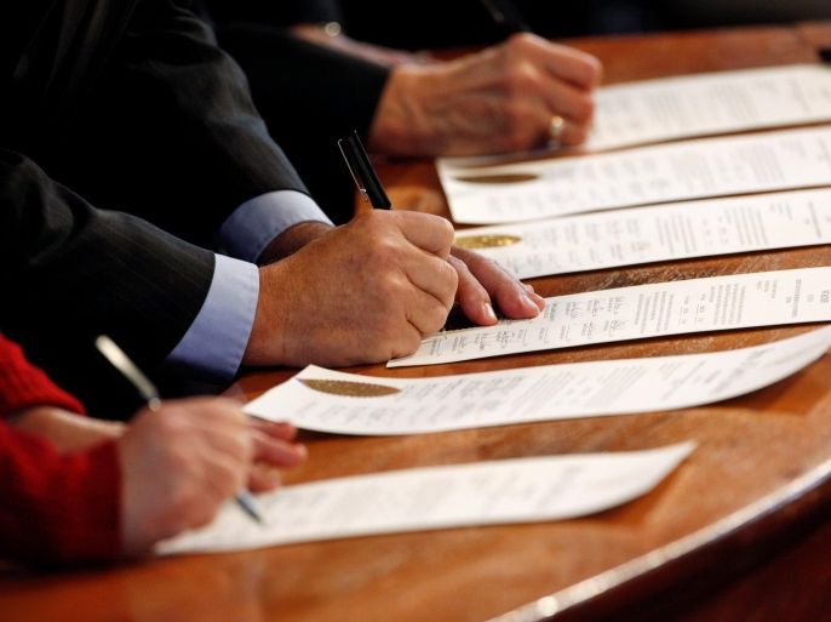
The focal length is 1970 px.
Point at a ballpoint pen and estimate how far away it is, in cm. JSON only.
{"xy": [156, 403], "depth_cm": 96.1}
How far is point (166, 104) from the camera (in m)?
1.424
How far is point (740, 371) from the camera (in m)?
1.078
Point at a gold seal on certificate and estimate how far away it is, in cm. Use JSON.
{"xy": [349, 388], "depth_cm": 112.0}
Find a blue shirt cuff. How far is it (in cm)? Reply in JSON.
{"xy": [221, 324], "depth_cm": 117.0}
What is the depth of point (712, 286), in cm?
122.3
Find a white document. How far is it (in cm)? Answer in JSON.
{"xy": [440, 497], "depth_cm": 97.0}
